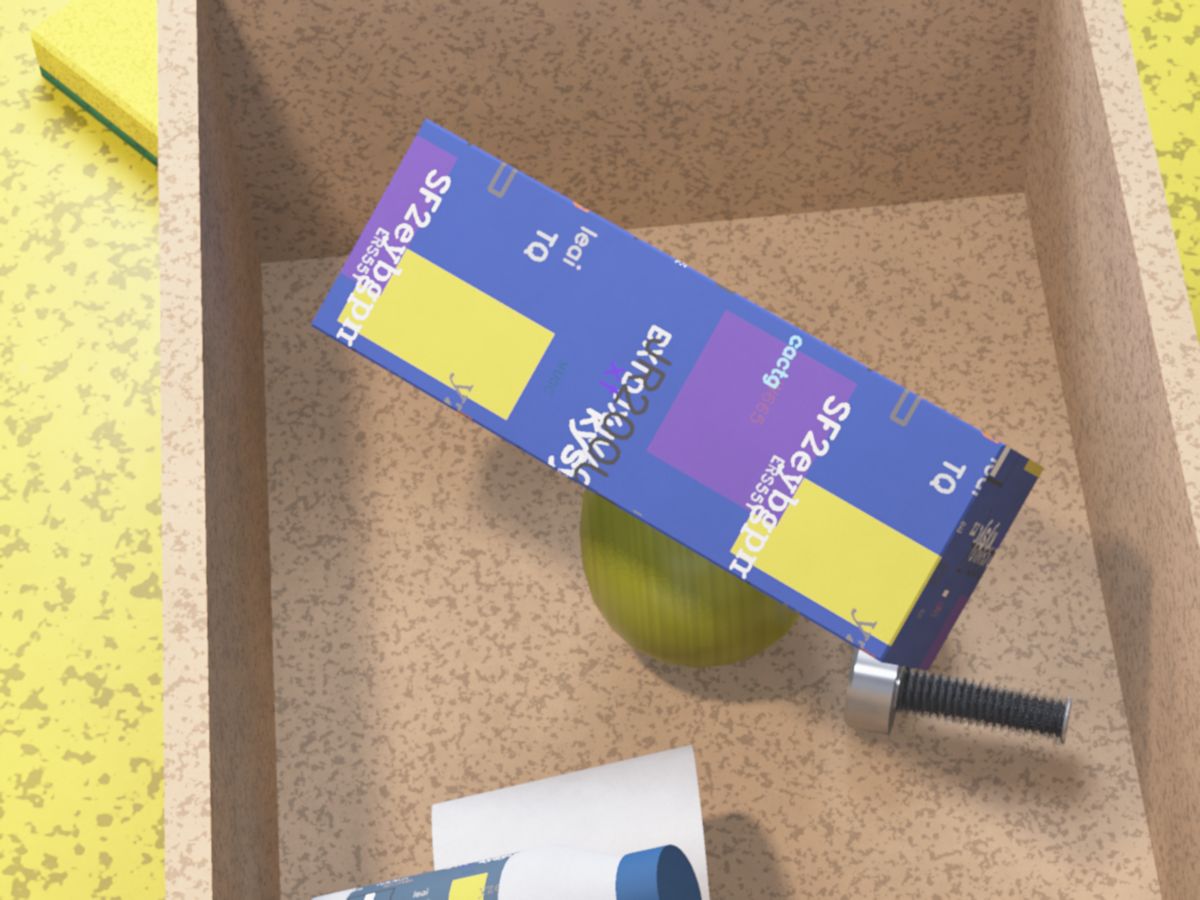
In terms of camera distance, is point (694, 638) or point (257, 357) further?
point (257, 357)

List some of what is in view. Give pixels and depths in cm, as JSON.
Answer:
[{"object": "bolt", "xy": [944, 698], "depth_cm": 110.8}]

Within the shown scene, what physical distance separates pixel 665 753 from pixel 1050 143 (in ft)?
0.866

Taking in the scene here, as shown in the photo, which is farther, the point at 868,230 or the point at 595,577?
the point at 868,230

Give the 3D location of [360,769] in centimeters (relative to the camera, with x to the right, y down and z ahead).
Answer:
(-7.8, 10.4, 112.5)

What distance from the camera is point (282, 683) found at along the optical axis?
114.6 centimetres

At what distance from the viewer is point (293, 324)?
48.46 inches

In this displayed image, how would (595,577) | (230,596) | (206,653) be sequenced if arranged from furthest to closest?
(595,577) → (230,596) → (206,653)

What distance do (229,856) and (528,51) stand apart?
0.329 meters

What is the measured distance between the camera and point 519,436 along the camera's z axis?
3.341ft

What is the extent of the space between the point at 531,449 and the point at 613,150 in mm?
222

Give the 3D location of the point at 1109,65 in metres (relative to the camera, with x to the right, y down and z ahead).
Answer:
(0.156, -0.118, 1.063)

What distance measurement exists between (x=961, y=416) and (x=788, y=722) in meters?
0.136

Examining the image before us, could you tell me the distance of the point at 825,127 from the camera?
3.973 ft

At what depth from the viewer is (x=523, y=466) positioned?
119.1 cm

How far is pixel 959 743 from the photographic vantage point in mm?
1120

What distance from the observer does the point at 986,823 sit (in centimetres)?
110.3

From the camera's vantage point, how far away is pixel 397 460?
1.195 m
